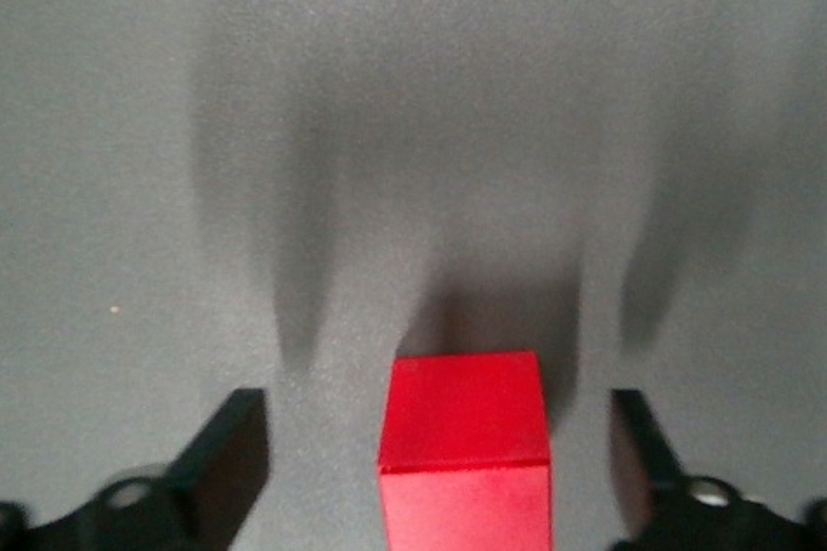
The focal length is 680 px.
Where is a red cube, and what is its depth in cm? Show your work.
Position in the image: (466, 482)
Edges: (378, 474), (549, 465)
Size in pixels = sqrt((549 - 378)^2 + (474 - 465)^2) = 171 px
True size: about 3.3 cm
Depth = focal length * true size / size in pixels = 680 * 3.3 / 171 = 13.1 cm
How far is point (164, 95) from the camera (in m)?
0.144
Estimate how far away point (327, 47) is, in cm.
14.2
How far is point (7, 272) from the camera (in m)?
0.154
